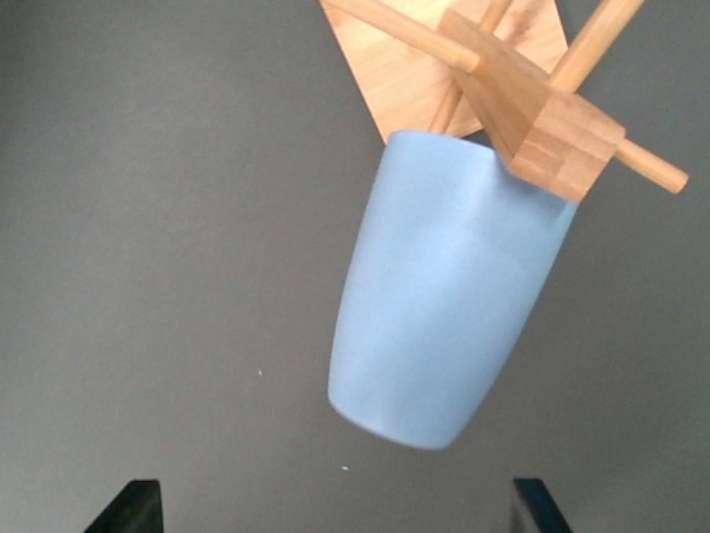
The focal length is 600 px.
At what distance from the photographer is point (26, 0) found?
0.480 metres

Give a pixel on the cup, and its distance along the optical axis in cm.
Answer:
(445,298), 20.9 cm

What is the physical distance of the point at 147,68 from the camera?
19.61 inches

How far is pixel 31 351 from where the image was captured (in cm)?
63.7

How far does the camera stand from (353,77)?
49.1 cm

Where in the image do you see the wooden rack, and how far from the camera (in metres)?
(532, 111), 0.178 metres

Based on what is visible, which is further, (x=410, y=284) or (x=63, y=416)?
(x=63, y=416)

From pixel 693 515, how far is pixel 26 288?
789 mm

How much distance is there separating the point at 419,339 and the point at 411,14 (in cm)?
32.7

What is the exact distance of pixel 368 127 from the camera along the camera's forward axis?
50.8cm

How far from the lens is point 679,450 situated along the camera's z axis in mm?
645

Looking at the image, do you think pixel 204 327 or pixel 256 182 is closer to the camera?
pixel 256 182

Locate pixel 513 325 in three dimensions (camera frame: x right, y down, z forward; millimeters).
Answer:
(59, 22, 221)

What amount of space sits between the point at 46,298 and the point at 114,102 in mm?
223

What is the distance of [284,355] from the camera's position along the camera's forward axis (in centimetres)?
62.0

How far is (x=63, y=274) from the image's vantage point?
0.592 metres

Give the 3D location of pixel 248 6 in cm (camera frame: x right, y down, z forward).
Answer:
(-8.3, -20.2, 47.2)

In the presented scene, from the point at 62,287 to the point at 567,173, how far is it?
55.7 centimetres

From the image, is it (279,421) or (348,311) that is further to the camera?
(279,421)
